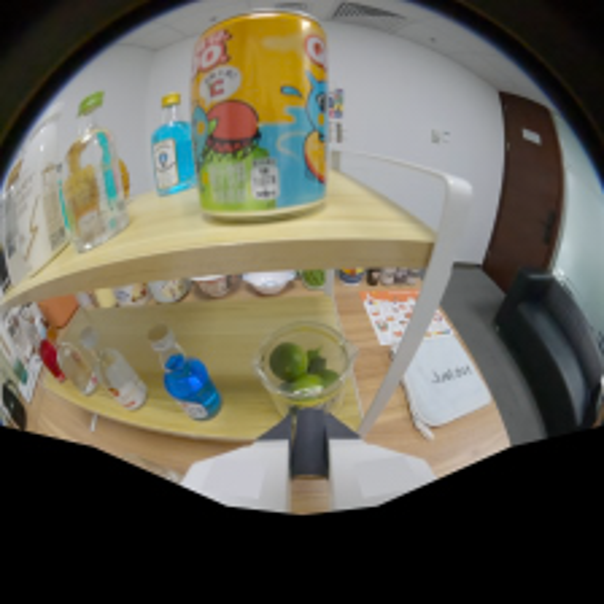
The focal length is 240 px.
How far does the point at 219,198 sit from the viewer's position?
72 millimetres

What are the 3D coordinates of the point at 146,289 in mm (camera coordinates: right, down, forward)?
(-434, -39, 556)

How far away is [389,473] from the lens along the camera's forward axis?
61 mm

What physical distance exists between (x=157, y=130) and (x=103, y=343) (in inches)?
11.54

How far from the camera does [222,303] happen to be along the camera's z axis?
1.044ft

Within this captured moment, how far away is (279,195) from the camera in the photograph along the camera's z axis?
7.3 cm

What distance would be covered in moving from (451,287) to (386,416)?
2.082 meters

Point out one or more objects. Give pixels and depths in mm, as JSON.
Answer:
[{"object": "light wooden two-tier shelf", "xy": [230, 235], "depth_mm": 71}, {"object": "small blue bottle", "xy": [171, 152], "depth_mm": 134}, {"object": "white paper sheet", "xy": [446, 381], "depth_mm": 359}]

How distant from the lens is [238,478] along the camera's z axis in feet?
0.201

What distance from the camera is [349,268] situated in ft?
0.248

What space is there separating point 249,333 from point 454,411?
358 millimetres

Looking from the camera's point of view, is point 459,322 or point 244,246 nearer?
point 244,246

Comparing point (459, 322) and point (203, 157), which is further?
point (459, 322)

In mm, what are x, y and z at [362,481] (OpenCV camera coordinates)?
(20, 58, 59)

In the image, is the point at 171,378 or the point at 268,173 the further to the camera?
the point at 171,378

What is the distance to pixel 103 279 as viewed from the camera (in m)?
0.068

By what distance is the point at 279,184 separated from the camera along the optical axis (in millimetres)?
70

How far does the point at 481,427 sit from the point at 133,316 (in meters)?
0.624
